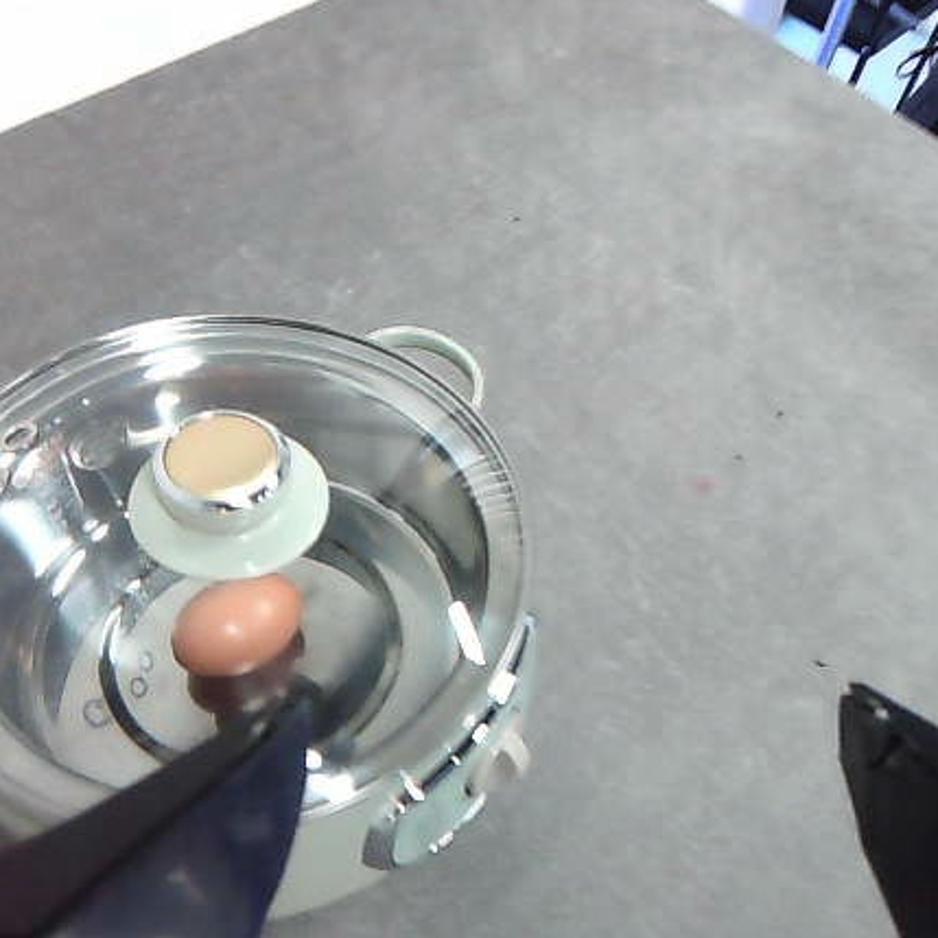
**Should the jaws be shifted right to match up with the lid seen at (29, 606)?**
no

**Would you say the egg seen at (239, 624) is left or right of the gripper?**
left

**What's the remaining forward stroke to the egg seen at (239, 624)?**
about 26.8 centimeters

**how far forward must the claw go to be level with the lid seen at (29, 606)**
about 26.6 centimeters

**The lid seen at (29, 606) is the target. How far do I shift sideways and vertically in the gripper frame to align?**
22.8 centimeters left; 10.9 centimeters down

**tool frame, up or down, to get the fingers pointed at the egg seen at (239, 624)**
down

